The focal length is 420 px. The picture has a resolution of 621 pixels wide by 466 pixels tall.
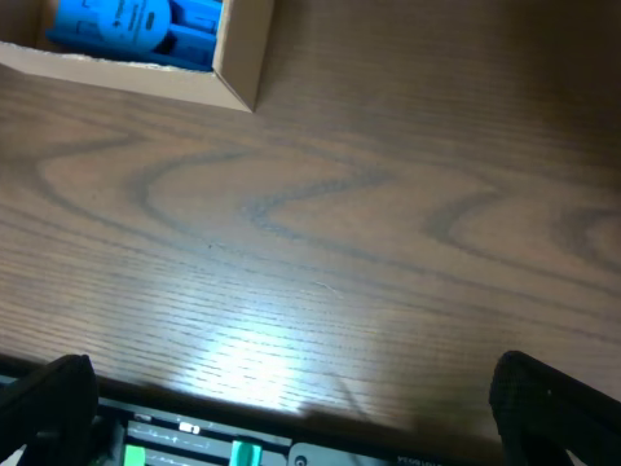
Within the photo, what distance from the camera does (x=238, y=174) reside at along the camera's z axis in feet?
1.064

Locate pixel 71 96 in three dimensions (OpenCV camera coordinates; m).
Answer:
(-0.193, -0.110, 0.327)

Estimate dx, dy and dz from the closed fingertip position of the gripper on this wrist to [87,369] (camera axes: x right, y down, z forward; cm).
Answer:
(-4.6, -0.4, -0.3)

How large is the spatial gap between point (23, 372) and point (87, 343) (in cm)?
6.0

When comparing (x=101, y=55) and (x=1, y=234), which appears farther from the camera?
(x=1, y=234)

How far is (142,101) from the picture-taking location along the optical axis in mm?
325

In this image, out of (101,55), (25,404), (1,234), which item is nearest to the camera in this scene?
(25,404)

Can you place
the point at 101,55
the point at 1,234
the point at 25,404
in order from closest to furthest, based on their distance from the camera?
the point at 25,404, the point at 101,55, the point at 1,234

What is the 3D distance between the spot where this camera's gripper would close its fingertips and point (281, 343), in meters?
0.242

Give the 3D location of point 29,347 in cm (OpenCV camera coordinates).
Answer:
(-23.8, 9.7, 34.2)

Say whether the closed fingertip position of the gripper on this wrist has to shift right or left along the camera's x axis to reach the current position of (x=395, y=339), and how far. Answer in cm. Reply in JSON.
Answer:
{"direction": "right", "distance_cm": 7.0}

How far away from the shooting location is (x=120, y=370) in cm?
33.9

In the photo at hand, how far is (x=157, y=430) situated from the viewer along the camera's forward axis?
1.055 ft

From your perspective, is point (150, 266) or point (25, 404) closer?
point (25, 404)

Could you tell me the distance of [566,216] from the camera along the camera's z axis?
31.4 cm

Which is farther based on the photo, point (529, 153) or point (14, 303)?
point (14, 303)

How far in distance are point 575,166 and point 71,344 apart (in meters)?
0.417

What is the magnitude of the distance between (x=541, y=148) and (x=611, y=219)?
7.2 centimetres

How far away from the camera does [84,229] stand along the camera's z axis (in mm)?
333

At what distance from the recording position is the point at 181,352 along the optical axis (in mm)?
335

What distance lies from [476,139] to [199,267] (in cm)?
23.2

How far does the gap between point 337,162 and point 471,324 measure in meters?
0.159

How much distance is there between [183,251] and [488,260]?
23.4cm

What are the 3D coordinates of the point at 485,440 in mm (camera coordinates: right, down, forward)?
(134, 159, 326)

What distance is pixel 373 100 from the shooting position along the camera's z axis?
1.036 ft

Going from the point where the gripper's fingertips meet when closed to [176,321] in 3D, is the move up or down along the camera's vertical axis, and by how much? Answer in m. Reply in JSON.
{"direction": "down", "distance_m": 0.037}

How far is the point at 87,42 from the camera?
0.984 ft
